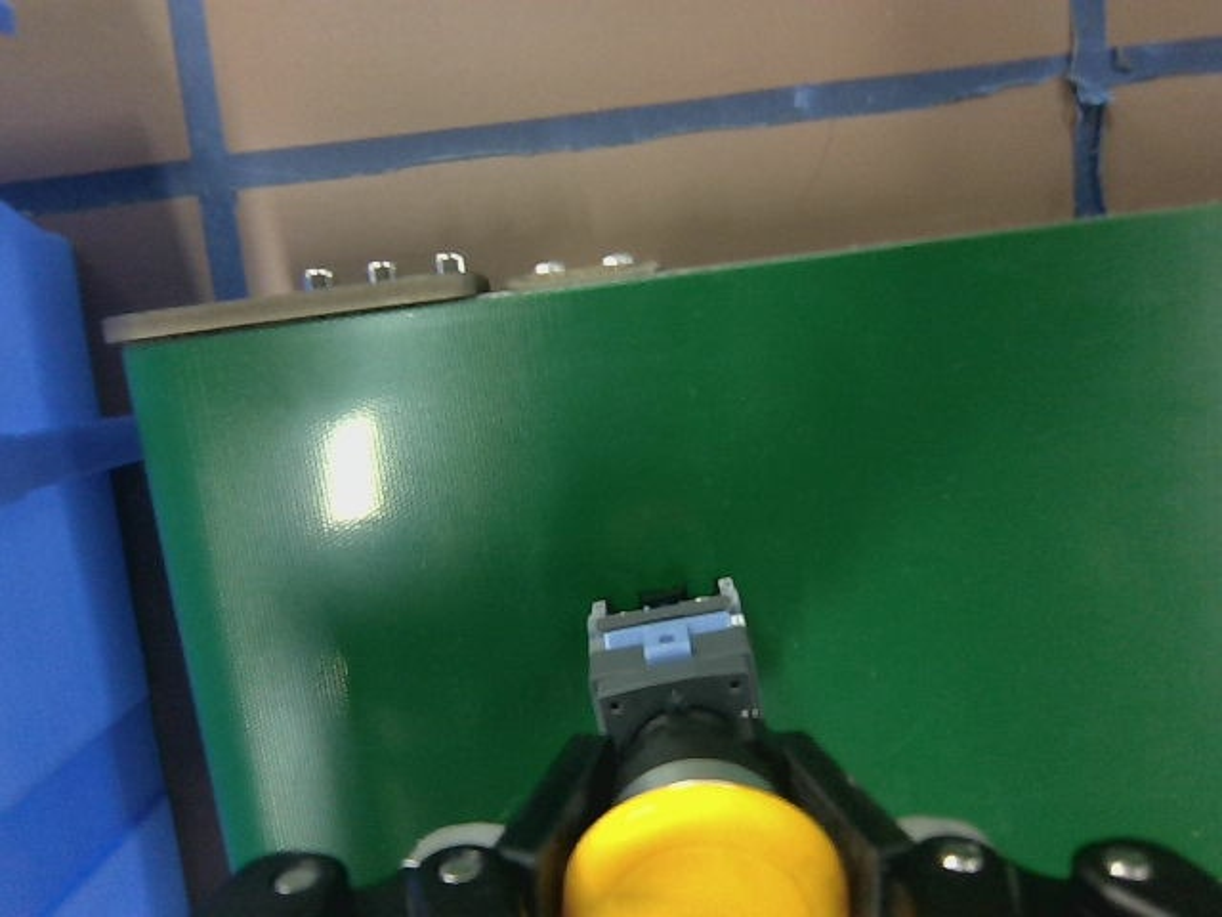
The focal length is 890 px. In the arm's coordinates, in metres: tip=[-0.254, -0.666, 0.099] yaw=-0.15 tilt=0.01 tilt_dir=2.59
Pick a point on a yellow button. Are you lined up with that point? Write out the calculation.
Yellow button: pixel (697, 849)
Spot straight below the gripper: (674, 703)
Error right in the picture ≈ -0.001 m
Error up in the picture ≈ 0.011 m (measured in the arm's xy plane; from this camera angle, the point appears below the landing spot)
Picture right, in the arm's axes = (cos(yaw), sin(yaw)) = (cos(-0.15), sin(-0.15)) = (0.989, -0.149)
Picture up, in the arm's axes = (-sin(yaw), cos(yaw)) = (0.149, 0.989)
Move = error right · picture right + error up · picture up = -0.001 · (0.989, -0.149) + 0.011 · (0.149, 0.989) = (0.001, 0.011) m
Target = tip + move = (-0.254, -0.666) + (0.001, 0.011) = (-0.253, -0.655) m
Distance to move = √(0.001² + 0.011²) = 0.011 m
Lined up (within 0.02 m)? 0.011 < 0.02, so yes
